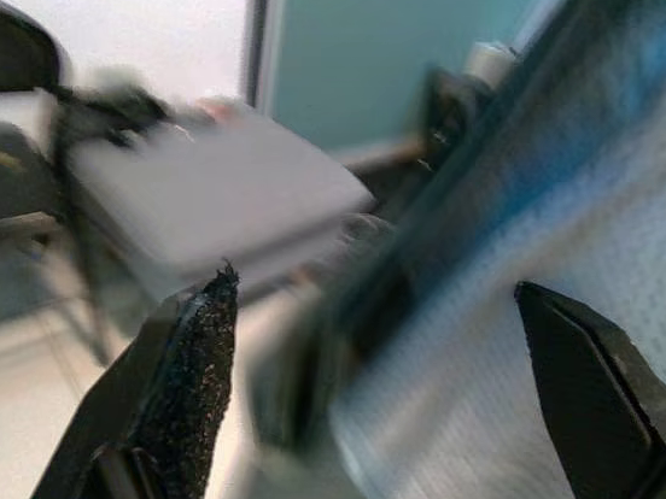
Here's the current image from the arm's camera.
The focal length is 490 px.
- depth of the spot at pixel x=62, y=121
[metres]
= 0.814
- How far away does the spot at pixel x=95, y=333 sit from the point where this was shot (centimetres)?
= 90.7
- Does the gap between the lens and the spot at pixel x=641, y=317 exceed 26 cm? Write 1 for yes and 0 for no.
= 0
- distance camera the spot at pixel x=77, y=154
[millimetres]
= 890
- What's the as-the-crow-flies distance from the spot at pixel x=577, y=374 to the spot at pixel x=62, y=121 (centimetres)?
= 91.3
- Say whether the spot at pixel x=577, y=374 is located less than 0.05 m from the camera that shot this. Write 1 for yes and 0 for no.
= 0
